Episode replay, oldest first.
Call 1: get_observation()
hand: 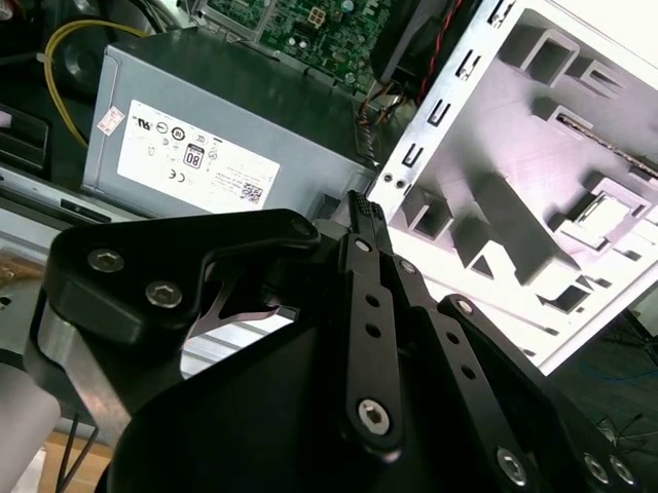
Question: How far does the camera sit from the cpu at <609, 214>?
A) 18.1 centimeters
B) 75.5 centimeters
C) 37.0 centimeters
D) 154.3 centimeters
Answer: C

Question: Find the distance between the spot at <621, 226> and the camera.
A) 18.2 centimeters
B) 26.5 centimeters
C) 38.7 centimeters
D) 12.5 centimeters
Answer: C

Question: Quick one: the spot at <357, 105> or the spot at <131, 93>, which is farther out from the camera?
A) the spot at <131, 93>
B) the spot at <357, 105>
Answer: B

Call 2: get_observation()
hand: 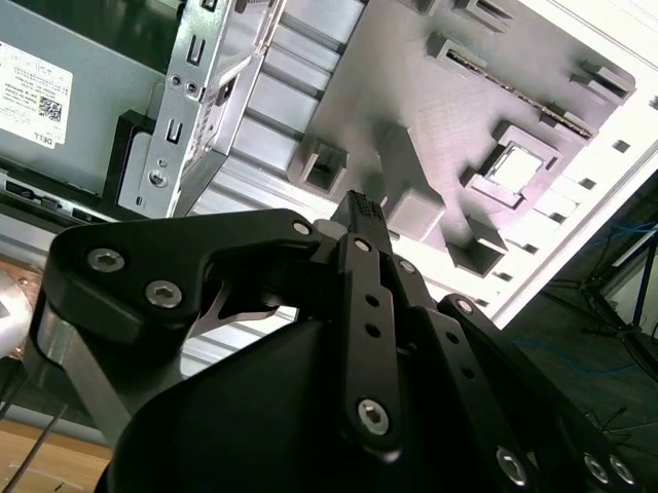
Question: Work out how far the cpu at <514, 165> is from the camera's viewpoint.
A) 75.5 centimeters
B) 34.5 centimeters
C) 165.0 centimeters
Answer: B

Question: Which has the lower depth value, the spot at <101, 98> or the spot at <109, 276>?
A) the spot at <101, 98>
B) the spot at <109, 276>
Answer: B

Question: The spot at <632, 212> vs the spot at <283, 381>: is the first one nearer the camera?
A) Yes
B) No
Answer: B

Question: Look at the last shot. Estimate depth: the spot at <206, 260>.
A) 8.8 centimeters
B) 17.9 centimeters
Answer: A

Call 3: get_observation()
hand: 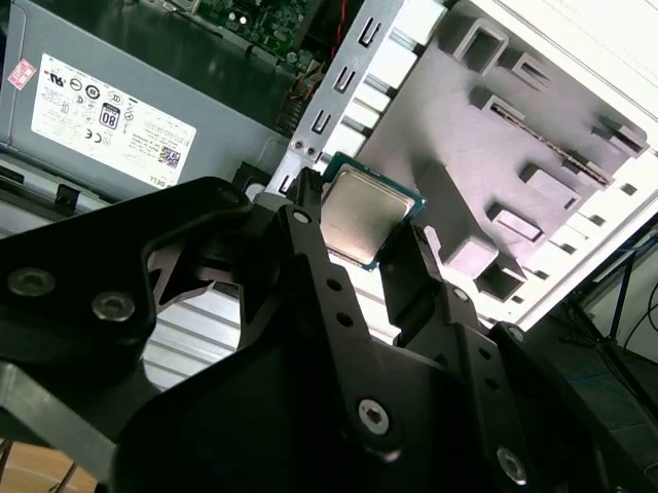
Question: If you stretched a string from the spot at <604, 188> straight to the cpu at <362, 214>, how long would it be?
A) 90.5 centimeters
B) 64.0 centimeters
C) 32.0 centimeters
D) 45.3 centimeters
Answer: C

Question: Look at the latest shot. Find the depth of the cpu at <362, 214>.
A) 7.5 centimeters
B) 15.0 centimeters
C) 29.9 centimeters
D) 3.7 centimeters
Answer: B

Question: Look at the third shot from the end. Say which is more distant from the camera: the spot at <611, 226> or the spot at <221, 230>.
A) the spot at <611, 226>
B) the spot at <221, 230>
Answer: A

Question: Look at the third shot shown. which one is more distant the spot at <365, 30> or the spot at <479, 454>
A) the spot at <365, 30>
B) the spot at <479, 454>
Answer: A

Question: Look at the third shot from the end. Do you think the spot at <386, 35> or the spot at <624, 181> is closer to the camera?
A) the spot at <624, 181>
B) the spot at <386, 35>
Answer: B

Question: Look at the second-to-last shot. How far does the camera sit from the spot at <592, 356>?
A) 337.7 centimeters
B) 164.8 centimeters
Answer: B

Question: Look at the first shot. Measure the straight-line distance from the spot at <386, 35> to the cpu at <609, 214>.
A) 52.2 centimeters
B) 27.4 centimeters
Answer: B

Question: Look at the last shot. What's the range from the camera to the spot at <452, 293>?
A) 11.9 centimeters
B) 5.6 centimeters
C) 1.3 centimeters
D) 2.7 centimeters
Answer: A

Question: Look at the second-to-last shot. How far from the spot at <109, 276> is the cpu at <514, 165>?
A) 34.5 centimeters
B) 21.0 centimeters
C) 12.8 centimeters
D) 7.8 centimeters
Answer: A

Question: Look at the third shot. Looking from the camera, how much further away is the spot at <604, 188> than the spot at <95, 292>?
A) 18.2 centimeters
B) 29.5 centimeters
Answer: B

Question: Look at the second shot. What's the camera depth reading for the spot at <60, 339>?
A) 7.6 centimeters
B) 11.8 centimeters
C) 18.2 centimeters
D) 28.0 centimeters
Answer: A

